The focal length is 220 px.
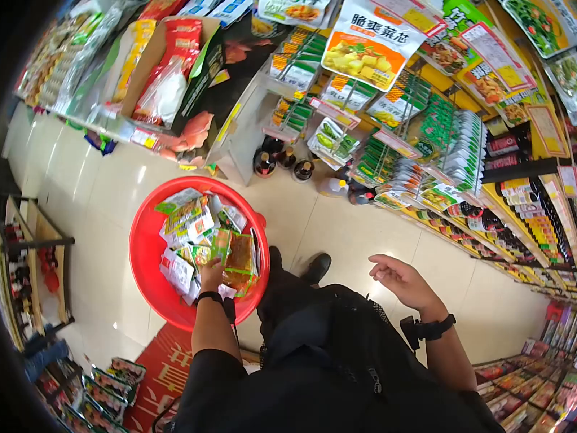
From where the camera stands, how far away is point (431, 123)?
0.424 meters

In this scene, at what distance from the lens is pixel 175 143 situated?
445 millimetres

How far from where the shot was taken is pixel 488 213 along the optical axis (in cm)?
74.6

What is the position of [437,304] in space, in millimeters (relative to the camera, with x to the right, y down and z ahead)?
(263, 163, 312)

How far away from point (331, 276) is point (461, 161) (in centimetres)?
99.3

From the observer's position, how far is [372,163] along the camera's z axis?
645 millimetres

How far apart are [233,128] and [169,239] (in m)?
0.509

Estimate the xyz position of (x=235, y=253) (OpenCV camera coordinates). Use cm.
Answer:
(-19.0, 13.1, 77.6)

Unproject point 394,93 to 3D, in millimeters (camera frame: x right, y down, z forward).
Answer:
(235, -293, 418)

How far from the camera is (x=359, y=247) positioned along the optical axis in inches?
52.82

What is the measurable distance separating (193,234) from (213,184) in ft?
0.689

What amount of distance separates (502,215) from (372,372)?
83.1 cm

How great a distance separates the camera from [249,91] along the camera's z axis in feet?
1.555

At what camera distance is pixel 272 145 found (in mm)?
1182

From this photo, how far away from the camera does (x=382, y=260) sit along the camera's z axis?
0.394 meters

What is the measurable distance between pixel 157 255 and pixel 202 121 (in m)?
0.563

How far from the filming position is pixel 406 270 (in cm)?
36.0
